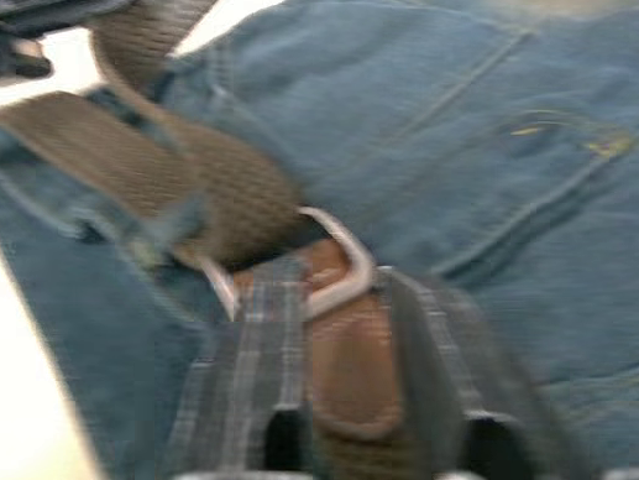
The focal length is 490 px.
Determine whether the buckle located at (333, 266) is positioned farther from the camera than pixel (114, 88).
no
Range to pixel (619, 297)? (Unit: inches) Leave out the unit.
6.1
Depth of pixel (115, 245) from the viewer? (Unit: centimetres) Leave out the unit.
17.9
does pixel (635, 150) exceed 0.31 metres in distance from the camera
no
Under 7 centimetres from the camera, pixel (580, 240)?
no
